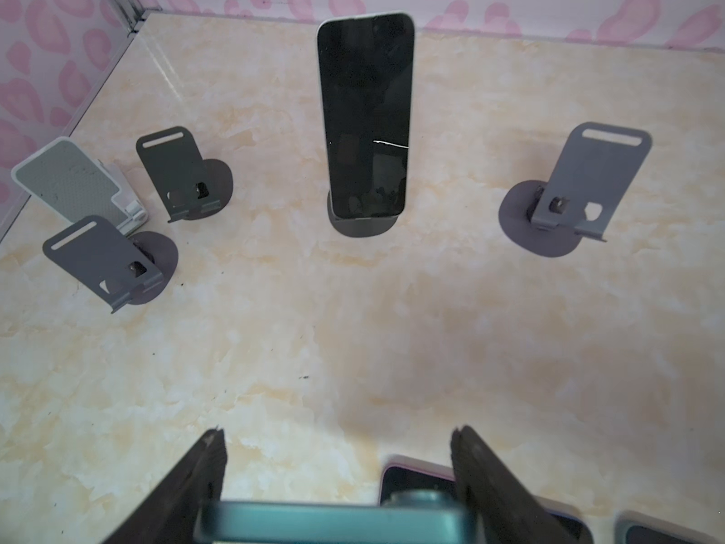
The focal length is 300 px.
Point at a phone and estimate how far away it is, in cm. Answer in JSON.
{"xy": [363, 46], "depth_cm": 21.7}
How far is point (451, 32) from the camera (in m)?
0.441
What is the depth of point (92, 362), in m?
0.322
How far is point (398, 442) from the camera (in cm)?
26.7
